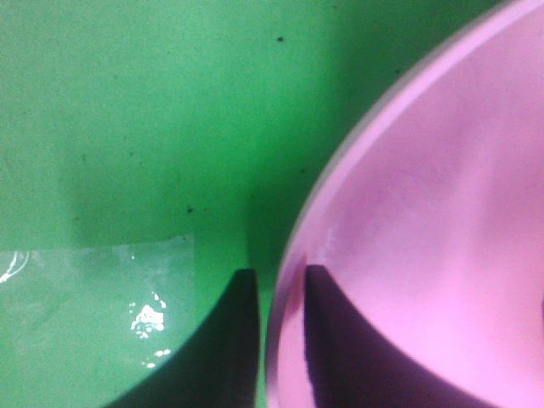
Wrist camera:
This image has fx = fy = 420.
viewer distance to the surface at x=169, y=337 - 13 centimeters
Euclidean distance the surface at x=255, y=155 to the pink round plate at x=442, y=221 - 6 centimeters
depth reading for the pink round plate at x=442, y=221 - 12 centimeters
